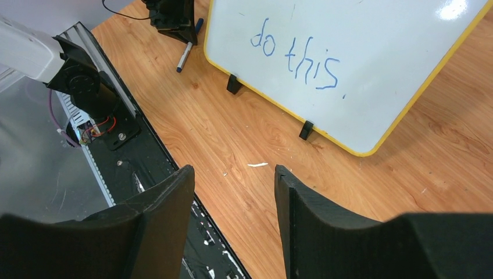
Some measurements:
**Quick sanity check: is the whiteboard at [341, 59] closer than 60 cm to the end effector tips? (Y/N)**
Y

